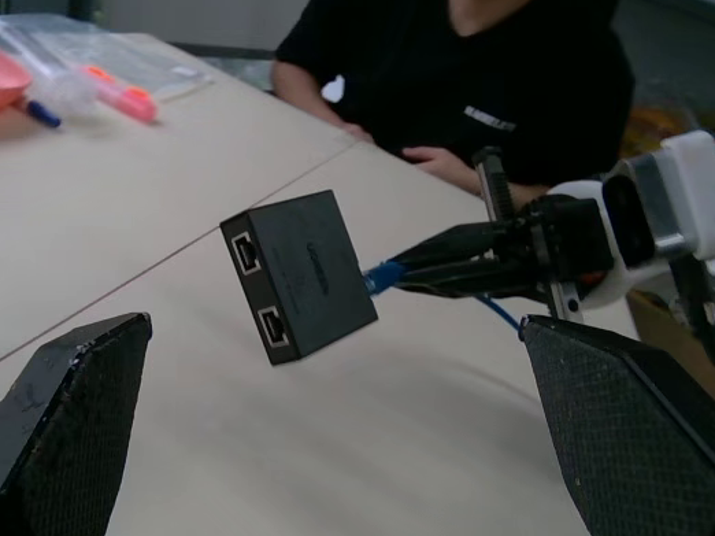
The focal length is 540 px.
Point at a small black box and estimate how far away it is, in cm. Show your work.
Position in the image: (292, 251)
Endpoints: (274, 205), (326, 345)
Apparent span = sqrt((326 - 274)^2 + (345 - 205)^2) = 149 px
True span: about 5.5 cm
Depth = focal length * true span / apparent span = 540 * 5.5 / 149 = 19.9 cm
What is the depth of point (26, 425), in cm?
6.3
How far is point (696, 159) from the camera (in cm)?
21.7
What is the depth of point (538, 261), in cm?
23.8
